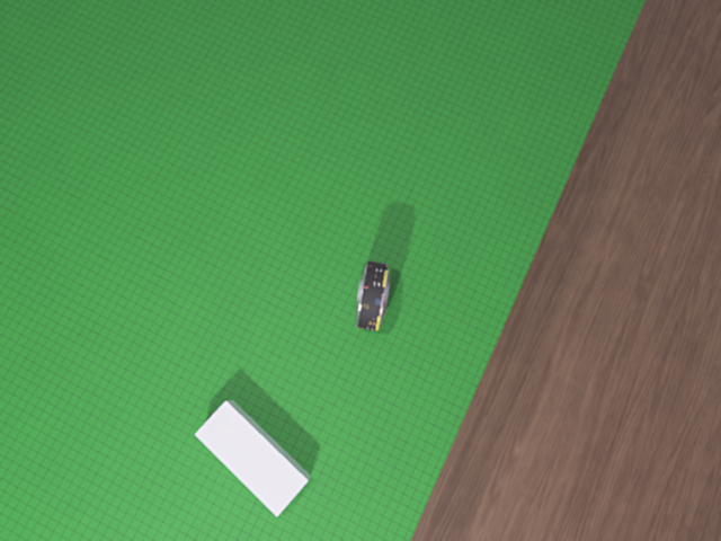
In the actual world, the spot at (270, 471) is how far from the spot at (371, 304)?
9.0 inches
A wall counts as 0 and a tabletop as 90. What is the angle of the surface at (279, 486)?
90°
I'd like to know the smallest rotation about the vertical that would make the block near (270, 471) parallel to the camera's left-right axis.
42°
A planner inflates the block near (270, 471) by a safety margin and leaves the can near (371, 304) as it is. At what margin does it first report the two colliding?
6.8 inches
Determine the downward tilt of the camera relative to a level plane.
78°
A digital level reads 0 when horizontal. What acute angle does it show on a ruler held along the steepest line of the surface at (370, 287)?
2°
